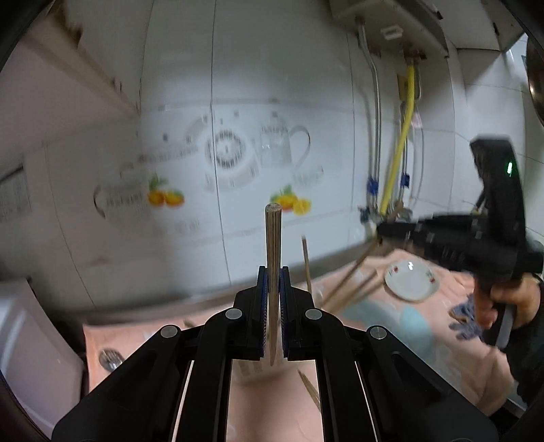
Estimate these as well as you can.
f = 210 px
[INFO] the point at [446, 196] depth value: 51 centimetres.
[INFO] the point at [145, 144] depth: 28 centimetres.
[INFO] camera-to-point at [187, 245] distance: 37 centimetres.
